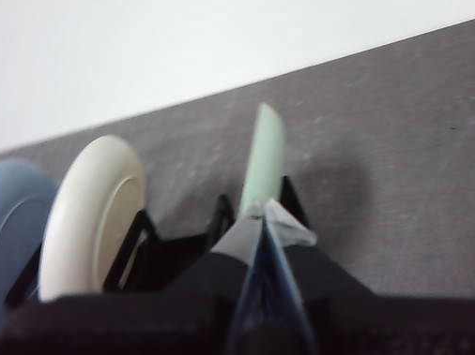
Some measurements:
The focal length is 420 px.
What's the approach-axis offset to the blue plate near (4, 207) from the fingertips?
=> About 25.5 cm.
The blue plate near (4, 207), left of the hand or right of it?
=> Left, no doubt.
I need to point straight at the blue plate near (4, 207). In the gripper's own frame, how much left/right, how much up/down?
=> It's 26.0 cm to the left and 15.3 cm down.
